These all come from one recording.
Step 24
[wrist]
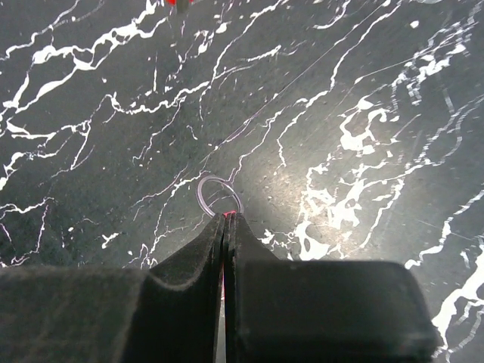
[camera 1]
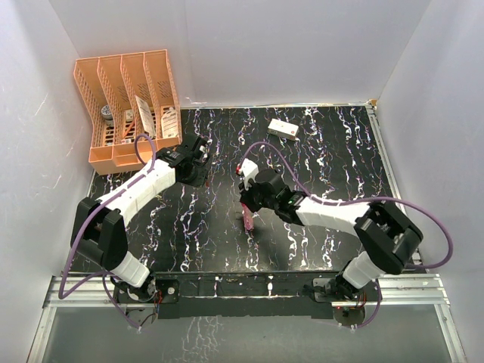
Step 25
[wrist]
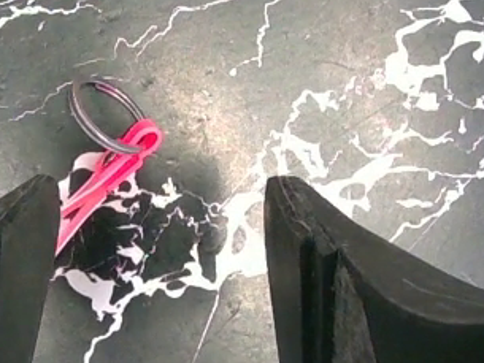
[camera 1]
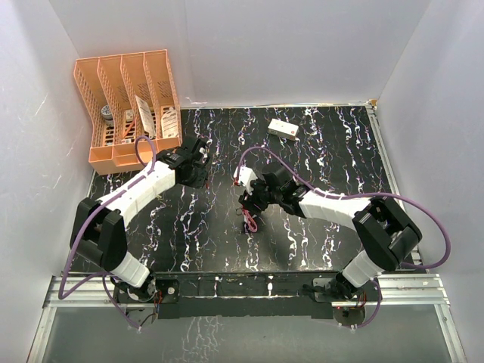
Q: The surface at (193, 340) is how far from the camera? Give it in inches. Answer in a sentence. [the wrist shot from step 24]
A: From the lens, the surface at (193, 340) is about 2.5 inches away.
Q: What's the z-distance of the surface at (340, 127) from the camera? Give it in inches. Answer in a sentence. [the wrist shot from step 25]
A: The surface at (340, 127) sits 8.5 inches from the camera.
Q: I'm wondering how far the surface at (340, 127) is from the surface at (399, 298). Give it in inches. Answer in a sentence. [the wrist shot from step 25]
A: Going straight from the surface at (399, 298) to the surface at (340, 127) covers 5.7 inches.
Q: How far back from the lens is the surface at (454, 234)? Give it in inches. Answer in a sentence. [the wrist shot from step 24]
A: The distance from the camera to the surface at (454, 234) is 8.1 inches.
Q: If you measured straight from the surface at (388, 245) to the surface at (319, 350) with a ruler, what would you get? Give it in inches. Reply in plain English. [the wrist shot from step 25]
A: Straight-line distance, the surface at (388, 245) to the surface at (319, 350): 0.8 inches.
